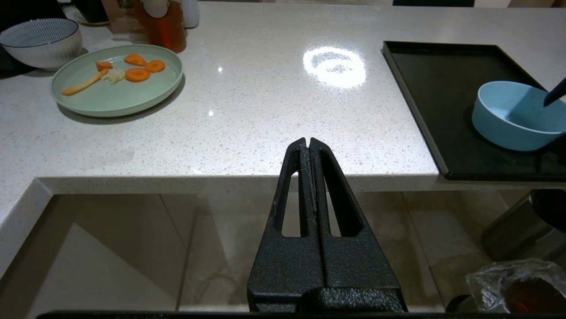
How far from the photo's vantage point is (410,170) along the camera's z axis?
37.2cm

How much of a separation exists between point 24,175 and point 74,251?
16.2 centimetres

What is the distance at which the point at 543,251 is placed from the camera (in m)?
1.037

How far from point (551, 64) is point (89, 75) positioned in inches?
35.30

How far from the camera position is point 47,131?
0.406 m

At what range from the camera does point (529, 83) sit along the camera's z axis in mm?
513

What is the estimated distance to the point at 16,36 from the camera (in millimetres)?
489

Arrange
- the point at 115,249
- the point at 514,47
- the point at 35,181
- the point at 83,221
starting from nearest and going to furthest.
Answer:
the point at 35,181
the point at 83,221
the point at 115,249
the point at 514,47

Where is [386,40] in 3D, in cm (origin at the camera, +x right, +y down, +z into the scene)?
(21.3, -25.4, 59.2)

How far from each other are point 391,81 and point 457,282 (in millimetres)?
1005

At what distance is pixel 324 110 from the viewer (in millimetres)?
457

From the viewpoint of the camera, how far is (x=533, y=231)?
1.022 meters

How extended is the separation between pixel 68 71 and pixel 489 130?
656 mm

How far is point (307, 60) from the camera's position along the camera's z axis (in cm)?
56.7

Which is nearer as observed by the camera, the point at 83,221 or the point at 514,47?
the point at 83,221

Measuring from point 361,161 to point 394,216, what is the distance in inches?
42.28

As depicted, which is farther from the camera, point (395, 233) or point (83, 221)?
point (395, 233)

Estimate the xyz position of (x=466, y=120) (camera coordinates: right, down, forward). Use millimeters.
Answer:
(282, -66, 441)

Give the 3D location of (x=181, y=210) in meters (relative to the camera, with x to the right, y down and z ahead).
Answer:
(-0.363, 0.166, 1.028)

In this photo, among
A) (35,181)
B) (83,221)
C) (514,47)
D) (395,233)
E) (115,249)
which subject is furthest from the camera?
(395,233)

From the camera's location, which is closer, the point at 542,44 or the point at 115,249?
the point at 115,249

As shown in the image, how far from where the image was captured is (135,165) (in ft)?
1.209

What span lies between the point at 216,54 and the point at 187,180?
315 mm
